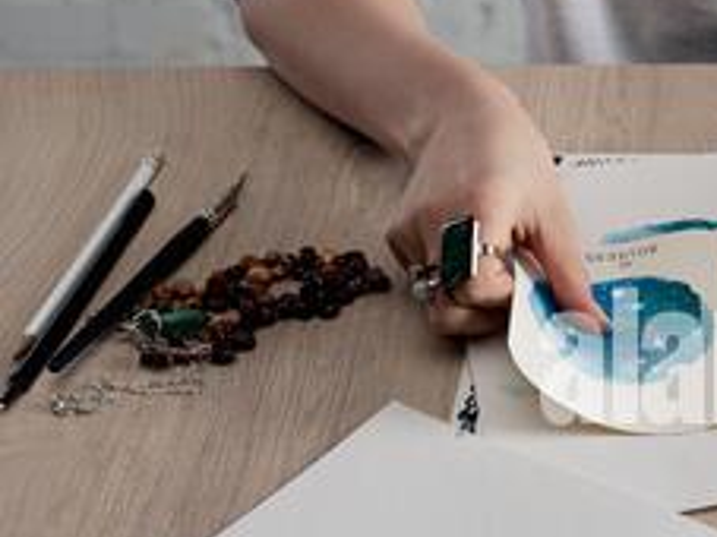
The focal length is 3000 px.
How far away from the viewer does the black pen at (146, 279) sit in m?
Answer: 1.46 metres
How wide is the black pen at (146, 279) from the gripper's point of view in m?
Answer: 0.01 metres
